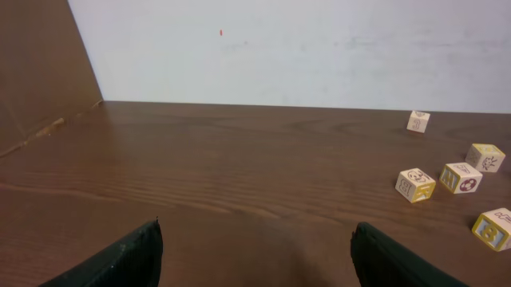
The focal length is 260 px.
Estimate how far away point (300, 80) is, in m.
0.573
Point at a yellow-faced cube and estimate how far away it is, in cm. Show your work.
Location: (492, 226)
Edge pixels: (491, 211), (491, 247)
Size in pixels = 247 - 211 = 36 px
True size: about 3.7 cm
Distance = focal length * true size / size in pixels = 260 * 3.7 / 36 = 26.7 cm
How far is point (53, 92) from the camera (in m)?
0.551
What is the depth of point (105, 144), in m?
0.494
